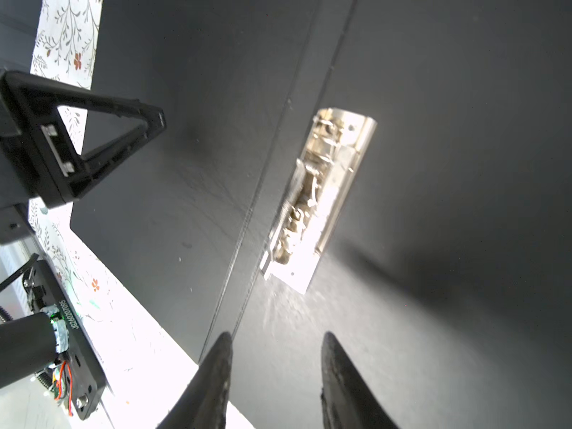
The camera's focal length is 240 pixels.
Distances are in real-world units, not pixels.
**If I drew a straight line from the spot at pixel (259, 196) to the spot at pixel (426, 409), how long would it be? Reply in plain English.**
0.139 meters

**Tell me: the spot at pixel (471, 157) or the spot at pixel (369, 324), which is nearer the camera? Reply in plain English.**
The spot at pixel (471, 157).

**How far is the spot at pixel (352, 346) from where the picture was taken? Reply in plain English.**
The camera is 0.137 meters from the spot at pixel (352, 346).

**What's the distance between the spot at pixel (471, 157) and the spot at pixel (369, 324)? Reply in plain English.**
Close to 0.090 meters.

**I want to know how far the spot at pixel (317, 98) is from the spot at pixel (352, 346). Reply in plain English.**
Estimated: 0.133 meters.

